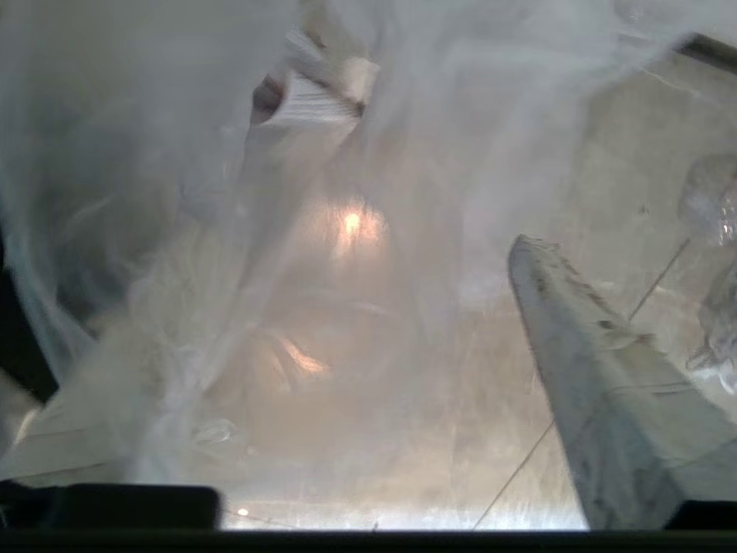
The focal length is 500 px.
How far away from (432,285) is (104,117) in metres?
0.36

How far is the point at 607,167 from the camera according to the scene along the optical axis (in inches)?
19.34

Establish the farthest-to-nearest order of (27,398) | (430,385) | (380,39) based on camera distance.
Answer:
(430,385) → (380,39) → (27,398)

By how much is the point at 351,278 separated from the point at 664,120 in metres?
0.33

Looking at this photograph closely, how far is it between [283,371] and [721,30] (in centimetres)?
52.3

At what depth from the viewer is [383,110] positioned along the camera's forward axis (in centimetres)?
45.8

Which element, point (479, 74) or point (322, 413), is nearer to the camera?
point (479, 74)

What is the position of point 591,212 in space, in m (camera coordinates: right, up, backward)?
(0.217, 0.063, -0.510)

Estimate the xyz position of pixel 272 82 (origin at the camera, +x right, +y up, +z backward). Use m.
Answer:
(-0.087, 0.173, -0.440)

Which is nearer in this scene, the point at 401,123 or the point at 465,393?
the point at 401,123

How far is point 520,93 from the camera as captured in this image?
0.46m

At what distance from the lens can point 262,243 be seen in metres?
0.50

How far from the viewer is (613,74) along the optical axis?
45.7 centimetres

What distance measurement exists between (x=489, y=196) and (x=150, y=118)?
32.7cm

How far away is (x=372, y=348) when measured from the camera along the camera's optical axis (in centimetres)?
56.4

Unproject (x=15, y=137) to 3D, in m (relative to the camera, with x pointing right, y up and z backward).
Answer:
(-0.330, 0.130, -0.436)

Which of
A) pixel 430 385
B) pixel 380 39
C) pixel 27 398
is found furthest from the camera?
pixel 430 385

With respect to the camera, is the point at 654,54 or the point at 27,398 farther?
the point at 654,54

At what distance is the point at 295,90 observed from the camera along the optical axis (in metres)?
0.45

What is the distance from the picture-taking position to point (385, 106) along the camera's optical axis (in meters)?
0.46

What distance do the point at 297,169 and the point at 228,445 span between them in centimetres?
36.2

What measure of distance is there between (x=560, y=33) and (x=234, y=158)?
0.31m

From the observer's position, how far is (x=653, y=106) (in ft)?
1.54
